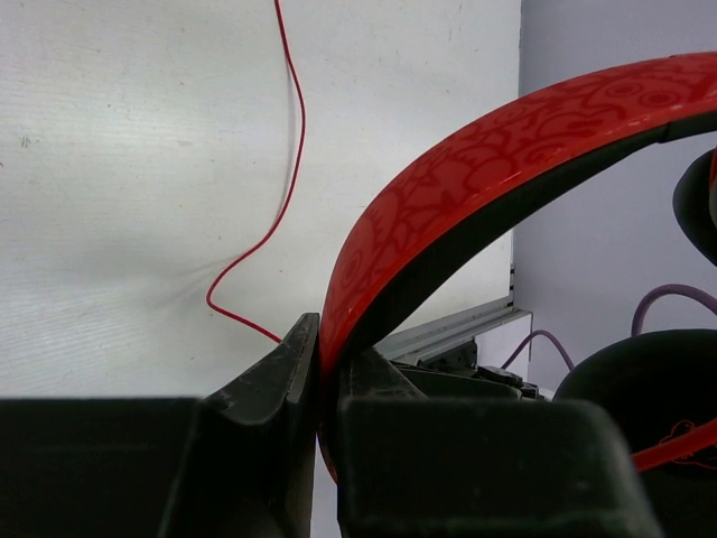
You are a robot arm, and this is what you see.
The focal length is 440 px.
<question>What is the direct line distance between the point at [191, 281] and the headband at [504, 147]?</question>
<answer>about 32 cm</answer>
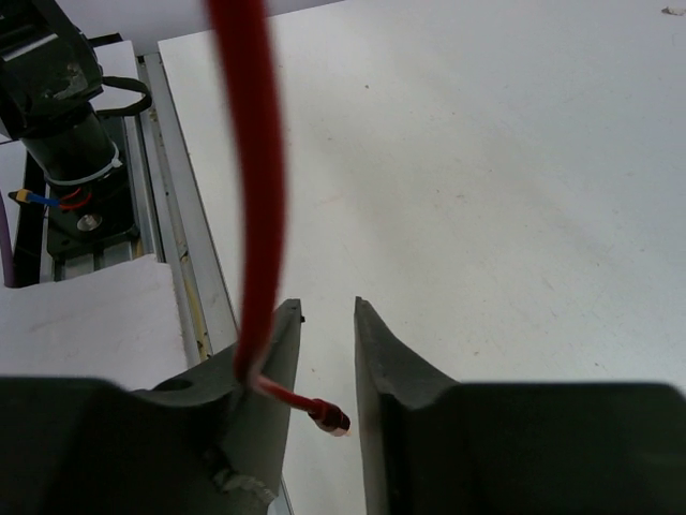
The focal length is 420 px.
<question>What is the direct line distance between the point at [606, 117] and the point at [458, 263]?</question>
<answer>about 25 cm</answer>
